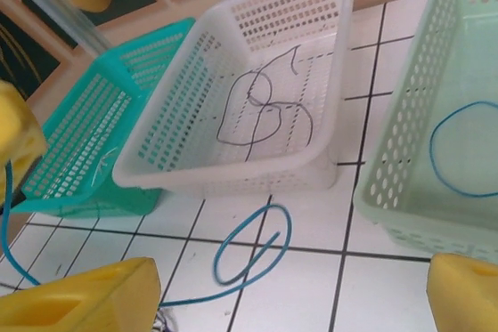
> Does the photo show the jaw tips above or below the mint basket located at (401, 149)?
below
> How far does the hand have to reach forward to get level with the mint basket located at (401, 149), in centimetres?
20.7
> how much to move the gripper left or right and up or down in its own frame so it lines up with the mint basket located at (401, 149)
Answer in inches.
3.9 to the right; 2.8 down
